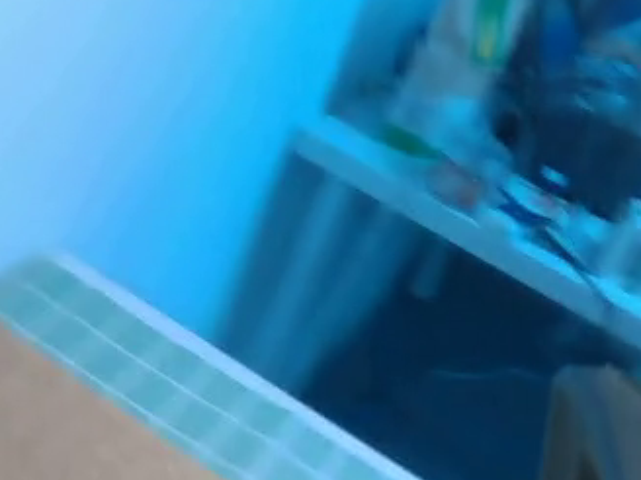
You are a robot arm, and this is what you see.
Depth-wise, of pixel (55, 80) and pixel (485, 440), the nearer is pixel (55, 80).
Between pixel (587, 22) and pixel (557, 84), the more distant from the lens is pixel (587, 22).
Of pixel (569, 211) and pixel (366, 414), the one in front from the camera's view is pixel (569, 211).
